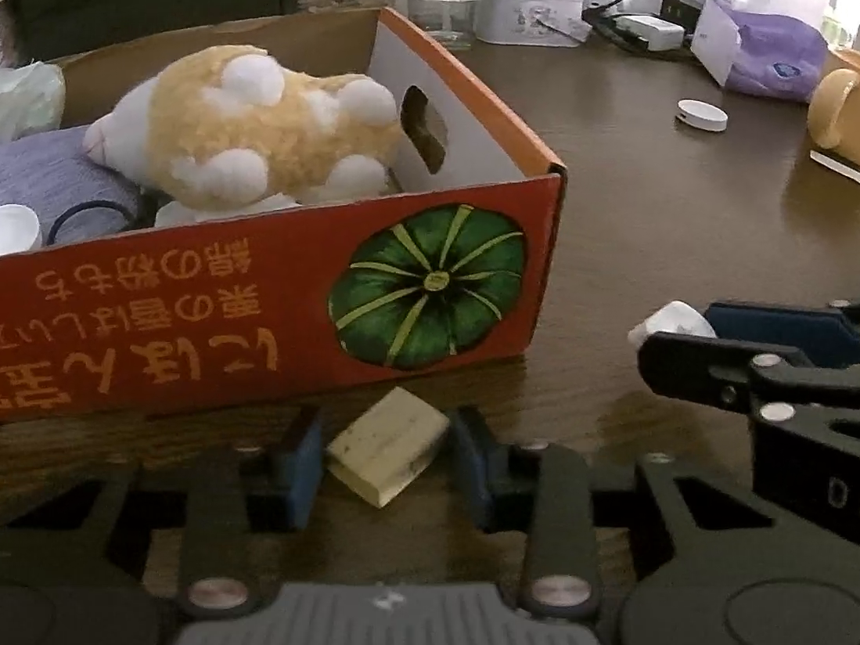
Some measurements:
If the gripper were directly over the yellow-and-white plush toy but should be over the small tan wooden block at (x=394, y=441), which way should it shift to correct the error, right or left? right
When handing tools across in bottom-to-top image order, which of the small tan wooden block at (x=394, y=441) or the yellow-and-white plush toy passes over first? the small tan wooden block
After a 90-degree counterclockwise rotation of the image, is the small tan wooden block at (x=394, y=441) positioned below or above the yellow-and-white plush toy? above
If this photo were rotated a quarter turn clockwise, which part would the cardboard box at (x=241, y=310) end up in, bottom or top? top
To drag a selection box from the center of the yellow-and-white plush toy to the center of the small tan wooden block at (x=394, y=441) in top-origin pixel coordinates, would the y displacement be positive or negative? positive
